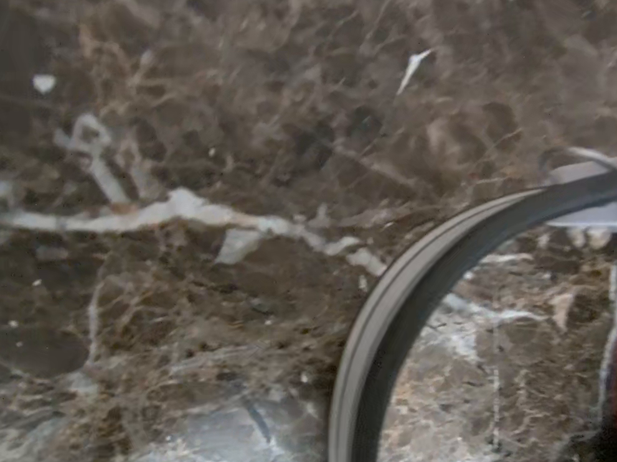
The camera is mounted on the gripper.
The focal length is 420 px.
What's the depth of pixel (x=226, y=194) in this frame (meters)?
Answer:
~0.119 m
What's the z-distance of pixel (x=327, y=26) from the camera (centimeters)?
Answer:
~12.9 cm
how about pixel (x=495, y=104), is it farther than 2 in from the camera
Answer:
yep
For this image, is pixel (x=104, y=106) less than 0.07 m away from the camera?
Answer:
nope
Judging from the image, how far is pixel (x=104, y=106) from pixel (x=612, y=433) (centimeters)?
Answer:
~23.7 cm
